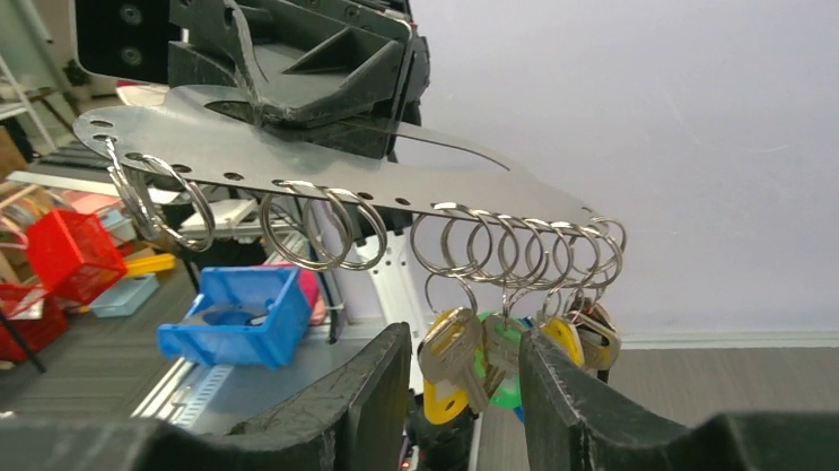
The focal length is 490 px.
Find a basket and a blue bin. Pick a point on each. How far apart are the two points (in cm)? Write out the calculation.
Basket: pixel (75, 256), depth ≈ 248.7 cm
Blue bin: pixel (254, 287), depth ≈ 92.9 cm
Gap across the image ≈ 163.7 cm
Depth gap = 248.7 − 92.9 = 155.8 cm
Total distance = √(gap across the image² + depth gap²) = √(163.7² + 155.8²) = 226.0 cm
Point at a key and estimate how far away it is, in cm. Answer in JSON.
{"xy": [447, 350], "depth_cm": 15.5}
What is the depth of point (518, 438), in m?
0.69
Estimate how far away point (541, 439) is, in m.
0.10
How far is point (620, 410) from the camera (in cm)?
8.2
